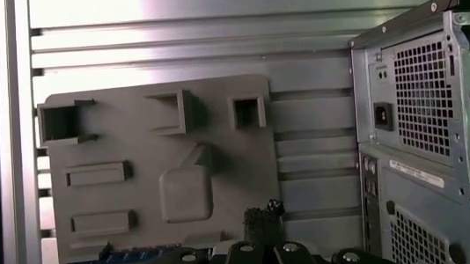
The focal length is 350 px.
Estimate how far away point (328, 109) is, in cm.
34.7
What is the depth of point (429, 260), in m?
0.219
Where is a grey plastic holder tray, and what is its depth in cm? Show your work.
Pixel: (193, 137)
Edge pixels: (53, 195), (276, 172)
Size in the image = sqrt((276 - 53)^2 + (195 - 172)^2) = 224 px
Real size: about 21.6 cm
Distance from the camera = focal length * real size / size in the image = 350 * 21.6 / 224 = 33.8 cm
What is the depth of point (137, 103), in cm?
33.6
